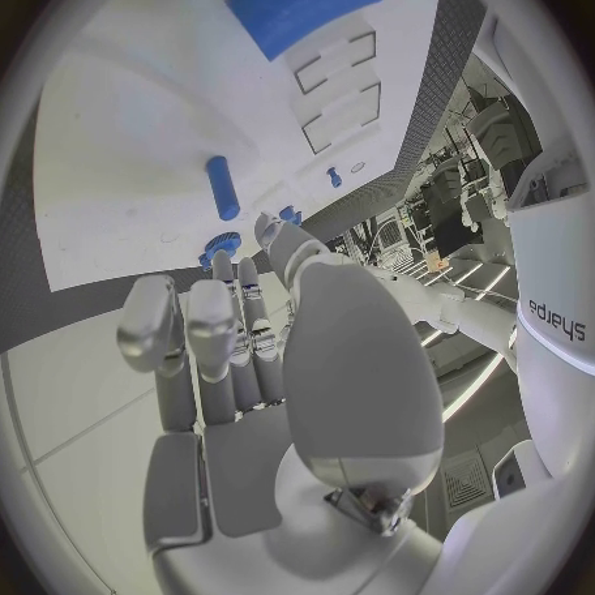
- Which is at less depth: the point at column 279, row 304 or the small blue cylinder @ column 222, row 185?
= small blue cylinder @ column 222, row 185
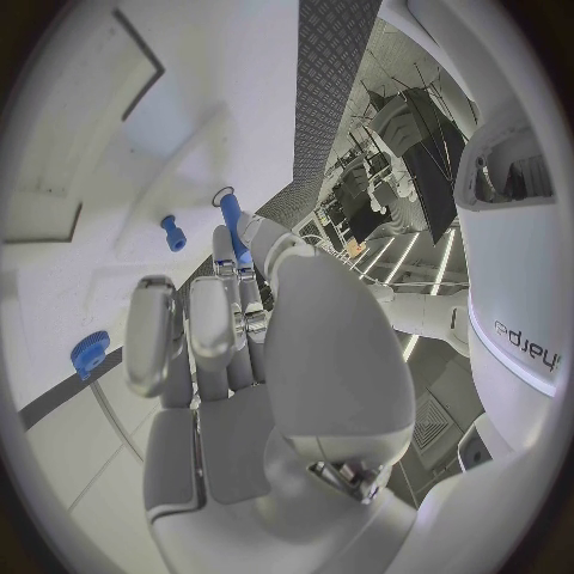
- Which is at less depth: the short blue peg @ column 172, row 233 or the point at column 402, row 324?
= short blue peg @ column 172, row 233
